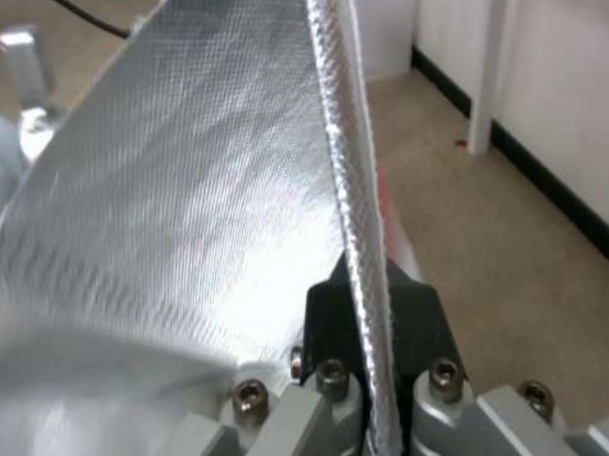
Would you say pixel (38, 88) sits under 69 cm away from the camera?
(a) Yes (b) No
(a) Yes
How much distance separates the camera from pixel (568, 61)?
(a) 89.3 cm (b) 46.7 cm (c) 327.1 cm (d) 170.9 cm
(a) 89.3 cm
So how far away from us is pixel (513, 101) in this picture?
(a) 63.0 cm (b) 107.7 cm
(b) 107.7 cm
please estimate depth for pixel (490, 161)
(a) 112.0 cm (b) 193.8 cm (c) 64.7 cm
(a) 112.0 cm
